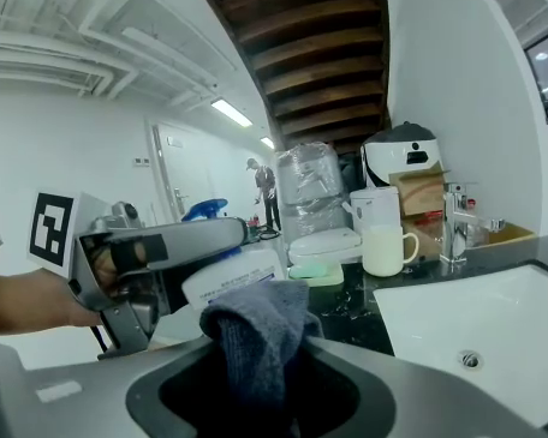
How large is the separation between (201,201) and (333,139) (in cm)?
192.3

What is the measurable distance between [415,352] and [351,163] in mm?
2066

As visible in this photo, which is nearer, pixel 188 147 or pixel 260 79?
pixel 260 79

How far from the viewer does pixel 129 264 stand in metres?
0.110

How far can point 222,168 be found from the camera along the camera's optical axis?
3.186 metres

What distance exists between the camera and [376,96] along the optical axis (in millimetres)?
1641

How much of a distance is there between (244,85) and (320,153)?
6.195 ft

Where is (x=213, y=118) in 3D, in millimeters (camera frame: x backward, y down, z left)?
(-3122, -1896, 1091)

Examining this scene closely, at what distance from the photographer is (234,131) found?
3824mm

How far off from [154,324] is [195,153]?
2.834 metres

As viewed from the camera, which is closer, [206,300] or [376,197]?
[206,300]

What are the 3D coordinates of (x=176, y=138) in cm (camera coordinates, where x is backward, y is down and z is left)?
(-218.7, -110.7, 127.9)

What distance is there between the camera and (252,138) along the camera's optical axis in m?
4.489

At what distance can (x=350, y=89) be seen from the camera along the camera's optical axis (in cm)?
161.7

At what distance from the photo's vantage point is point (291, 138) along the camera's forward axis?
88.85 inches

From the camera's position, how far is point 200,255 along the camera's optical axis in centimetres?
12.1

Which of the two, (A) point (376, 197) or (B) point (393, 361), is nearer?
(B) point (393, 361)

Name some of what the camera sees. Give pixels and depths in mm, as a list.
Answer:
- dark grey-blue cloth [255, 331]: 65 mm
